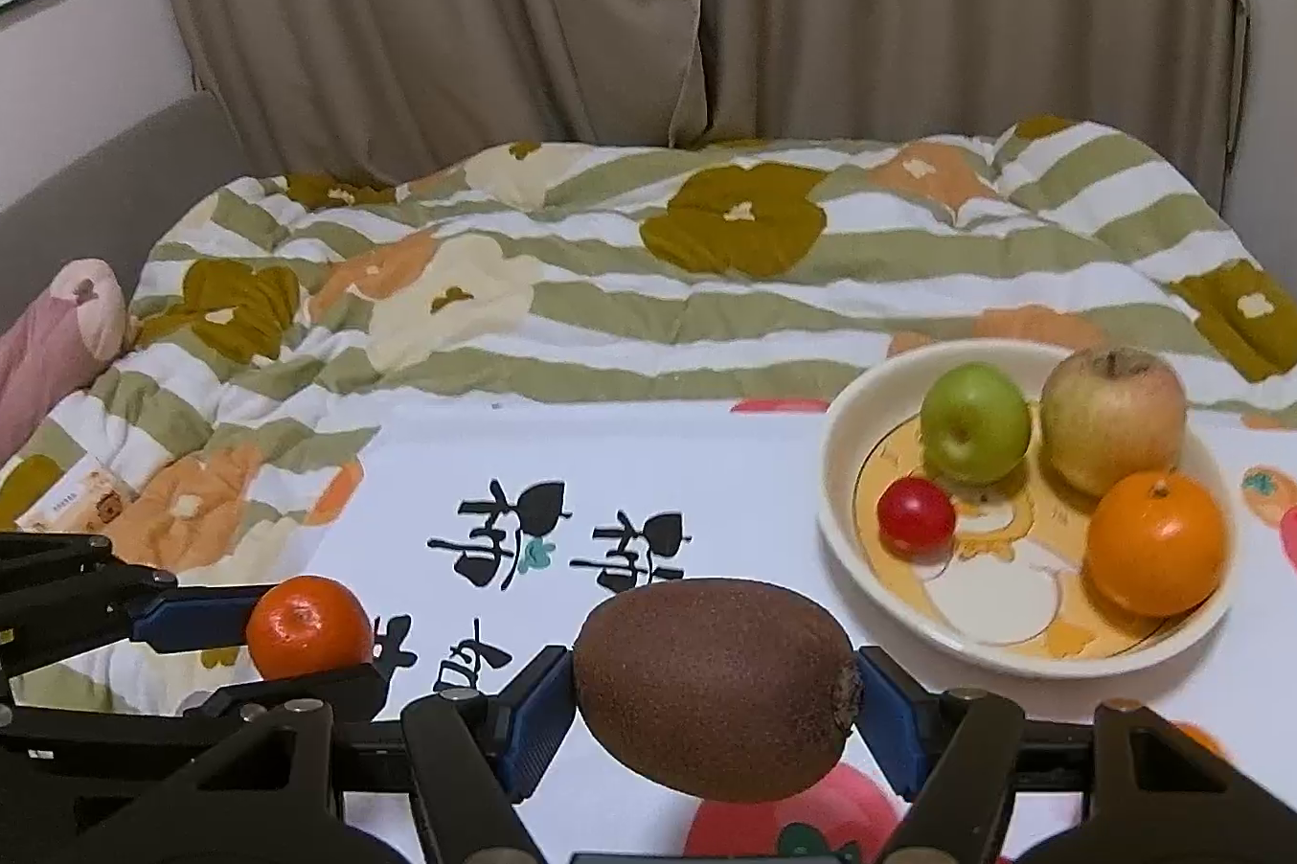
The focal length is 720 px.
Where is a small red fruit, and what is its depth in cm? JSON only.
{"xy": [918, 517], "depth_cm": 27.8}
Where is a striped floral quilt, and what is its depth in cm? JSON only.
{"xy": [602, 285], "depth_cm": 85.9}
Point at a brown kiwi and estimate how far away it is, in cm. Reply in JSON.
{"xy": [716, 688], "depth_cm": 11.9}
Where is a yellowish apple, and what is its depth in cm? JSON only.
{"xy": [1114, 424], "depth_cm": 26.2}
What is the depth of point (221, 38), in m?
1.063
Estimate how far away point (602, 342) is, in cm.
78.7
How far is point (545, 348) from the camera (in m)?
0.787
